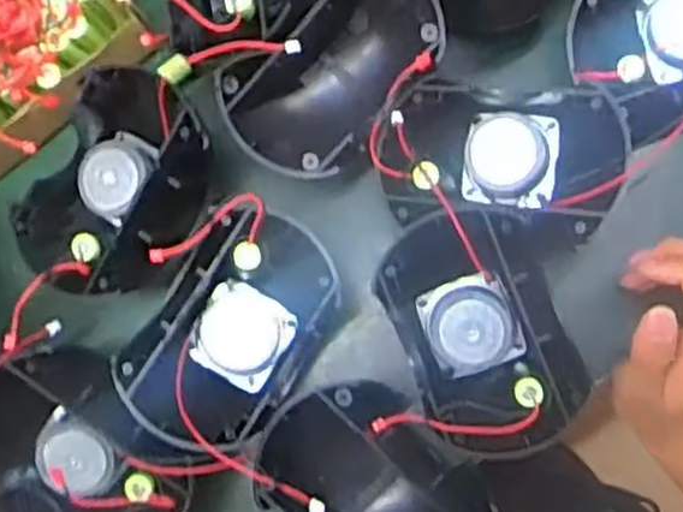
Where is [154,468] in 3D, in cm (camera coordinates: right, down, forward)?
(-10.4, 11.8, 46.5)

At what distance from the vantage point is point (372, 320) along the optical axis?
519mm

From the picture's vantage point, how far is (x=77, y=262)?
0.463 m

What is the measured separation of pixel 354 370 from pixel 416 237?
10.4 centimetres

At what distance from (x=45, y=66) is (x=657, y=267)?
37.1 cm

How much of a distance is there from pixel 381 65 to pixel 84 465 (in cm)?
29.5

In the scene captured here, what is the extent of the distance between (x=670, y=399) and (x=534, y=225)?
120mm

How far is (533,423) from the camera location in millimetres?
437

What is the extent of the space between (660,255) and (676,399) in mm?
79

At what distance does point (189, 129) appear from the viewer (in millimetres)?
462

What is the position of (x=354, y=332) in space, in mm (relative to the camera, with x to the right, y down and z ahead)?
(8, 48, 521)

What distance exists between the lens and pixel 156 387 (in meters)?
0.454

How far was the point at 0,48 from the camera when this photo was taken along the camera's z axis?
50.4 cm

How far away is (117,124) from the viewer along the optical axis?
0.514m

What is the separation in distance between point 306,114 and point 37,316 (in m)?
0.199

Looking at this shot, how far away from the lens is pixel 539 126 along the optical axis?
48.2 cm

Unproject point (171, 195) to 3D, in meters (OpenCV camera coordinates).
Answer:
(-0.100, -0.036, 0.492)

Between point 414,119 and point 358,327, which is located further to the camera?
point 358,327

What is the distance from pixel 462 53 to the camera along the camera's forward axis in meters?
0.508

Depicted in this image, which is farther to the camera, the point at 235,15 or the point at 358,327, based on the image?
the point at 358,327
